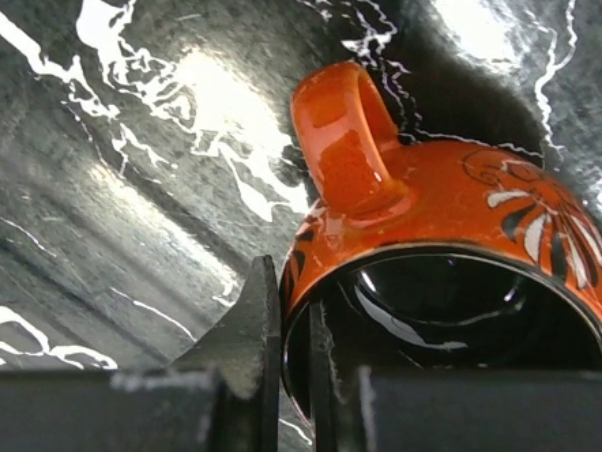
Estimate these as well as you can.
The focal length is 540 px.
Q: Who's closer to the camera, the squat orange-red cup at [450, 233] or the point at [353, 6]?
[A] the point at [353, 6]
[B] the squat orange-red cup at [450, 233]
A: [B] the squat orange-red cup at [450, 233]
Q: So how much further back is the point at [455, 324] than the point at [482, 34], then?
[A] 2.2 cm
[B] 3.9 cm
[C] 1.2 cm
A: [A] 2.2 cm
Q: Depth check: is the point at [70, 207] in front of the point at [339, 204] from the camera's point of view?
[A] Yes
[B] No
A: [B] No
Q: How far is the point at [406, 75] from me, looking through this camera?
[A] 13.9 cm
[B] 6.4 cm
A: [A] 13.9 cm
